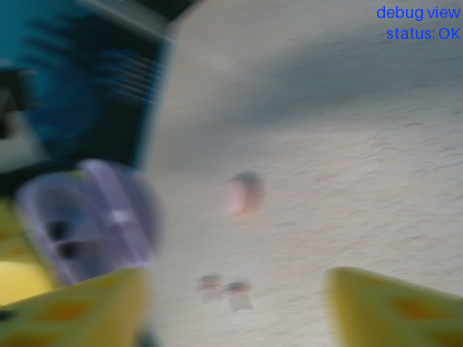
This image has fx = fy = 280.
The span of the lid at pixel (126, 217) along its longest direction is 4.1 cm.
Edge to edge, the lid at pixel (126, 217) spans 2.2 cm.
